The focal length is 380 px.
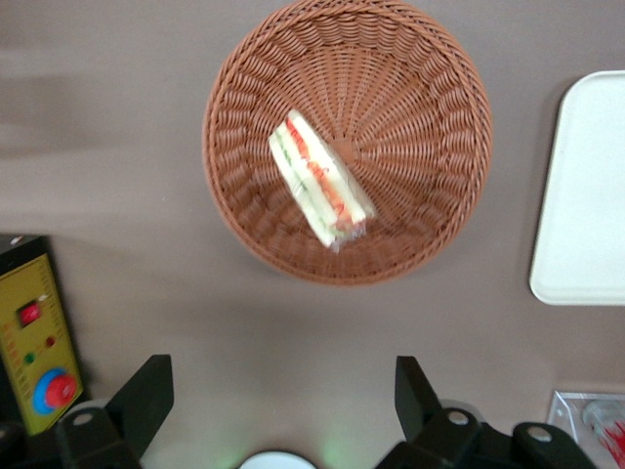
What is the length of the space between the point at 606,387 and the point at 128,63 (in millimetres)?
734

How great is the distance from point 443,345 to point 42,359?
53.6 centimetres

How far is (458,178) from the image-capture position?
1.305 ft

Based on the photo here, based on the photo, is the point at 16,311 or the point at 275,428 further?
the point at 275,428

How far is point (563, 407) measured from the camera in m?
0.52

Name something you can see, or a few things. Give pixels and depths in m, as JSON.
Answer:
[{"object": "sandwich", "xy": [320, 178], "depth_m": 0.359}]

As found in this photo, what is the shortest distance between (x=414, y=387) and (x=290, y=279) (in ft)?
1.27

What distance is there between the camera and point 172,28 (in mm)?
408

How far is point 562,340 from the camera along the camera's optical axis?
0.50m

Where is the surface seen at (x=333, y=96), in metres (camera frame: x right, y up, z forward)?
(0.019, 0.153, 0.403)

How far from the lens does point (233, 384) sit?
57.0cm

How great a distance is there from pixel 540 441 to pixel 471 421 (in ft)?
0.05

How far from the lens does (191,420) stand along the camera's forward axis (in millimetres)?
603

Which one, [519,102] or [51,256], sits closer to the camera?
[519,102]

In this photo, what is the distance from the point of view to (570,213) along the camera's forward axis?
437mm

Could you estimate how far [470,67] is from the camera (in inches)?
13.52

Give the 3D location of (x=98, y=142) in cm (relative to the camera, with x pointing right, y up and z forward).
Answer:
(-26.4, 11.9, 45.9)

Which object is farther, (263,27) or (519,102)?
(519,102)
